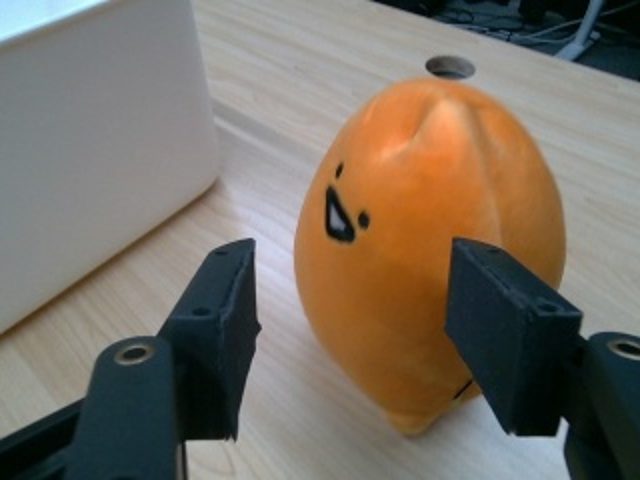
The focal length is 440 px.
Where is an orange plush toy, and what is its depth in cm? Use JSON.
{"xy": [433, 175], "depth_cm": 13.2}
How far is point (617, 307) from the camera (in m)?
0.259
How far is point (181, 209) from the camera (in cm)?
30.8
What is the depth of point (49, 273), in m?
0.251
